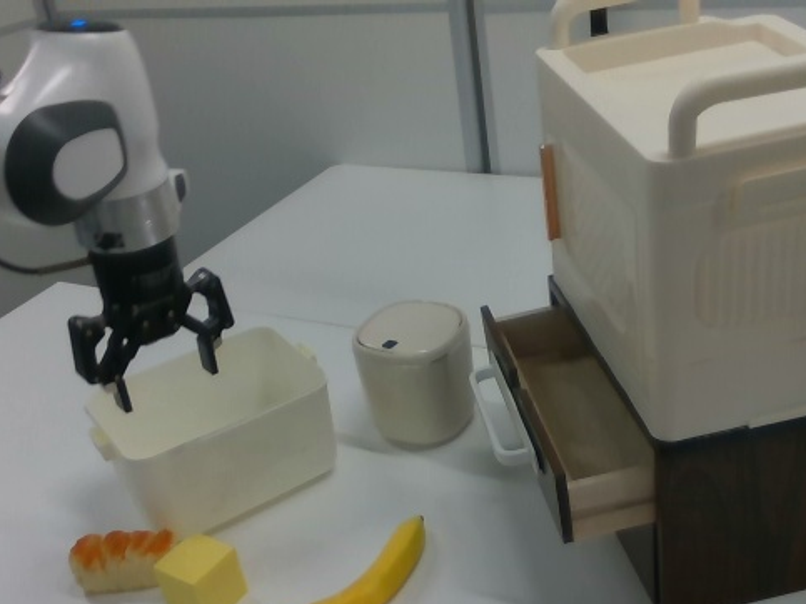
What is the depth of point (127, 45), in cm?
79.8
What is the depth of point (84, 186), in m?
0.762
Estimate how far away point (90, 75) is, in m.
0.771
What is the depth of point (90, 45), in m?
0.768
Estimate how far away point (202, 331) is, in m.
0.977
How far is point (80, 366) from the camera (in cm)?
92.7
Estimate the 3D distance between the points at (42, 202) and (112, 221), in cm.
10.1
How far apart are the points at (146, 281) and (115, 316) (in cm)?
5.0
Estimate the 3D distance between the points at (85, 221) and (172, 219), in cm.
7.3
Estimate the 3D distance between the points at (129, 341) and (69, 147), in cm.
22.6
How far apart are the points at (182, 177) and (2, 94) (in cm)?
21.5
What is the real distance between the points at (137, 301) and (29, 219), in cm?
15.5
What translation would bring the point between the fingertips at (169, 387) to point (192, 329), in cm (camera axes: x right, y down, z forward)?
3.1, -5.5, -3.0
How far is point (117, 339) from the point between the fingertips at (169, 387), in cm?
7.4
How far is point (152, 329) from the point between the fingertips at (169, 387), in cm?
7.5
